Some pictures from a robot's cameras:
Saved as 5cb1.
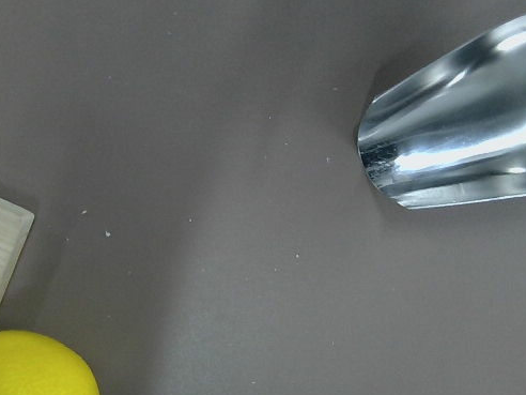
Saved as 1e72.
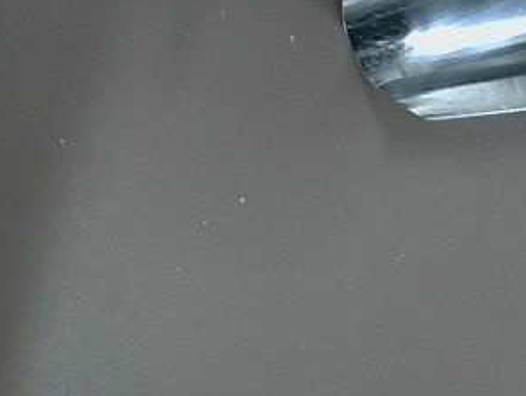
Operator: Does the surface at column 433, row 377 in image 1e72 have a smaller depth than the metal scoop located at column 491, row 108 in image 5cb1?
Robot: No
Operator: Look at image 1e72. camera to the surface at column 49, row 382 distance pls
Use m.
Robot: 0.317
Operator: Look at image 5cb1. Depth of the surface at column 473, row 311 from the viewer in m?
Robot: 0.315
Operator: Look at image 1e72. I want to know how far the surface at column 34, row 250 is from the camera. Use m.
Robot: 0.307
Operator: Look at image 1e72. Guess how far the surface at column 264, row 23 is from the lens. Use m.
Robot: 0.299
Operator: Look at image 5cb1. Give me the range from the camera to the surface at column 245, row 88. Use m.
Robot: 0.301
